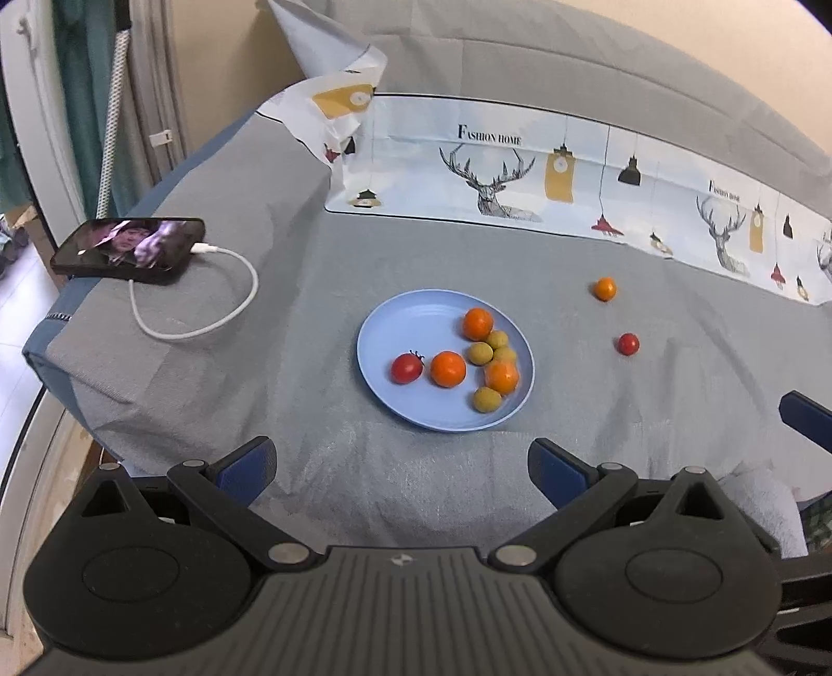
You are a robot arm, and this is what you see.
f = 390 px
The breadth of the small oval orange fruit @ (x=501, y=374) is about 3.6 cm.
The breadth of the blue plate @ (x=423, y=320) is about 19.5 cm.
Out of the blue plate @ (x=423, y=320) and the deer-printed sheet @ (x=440, y=158), closest to the camera is the blue plate.
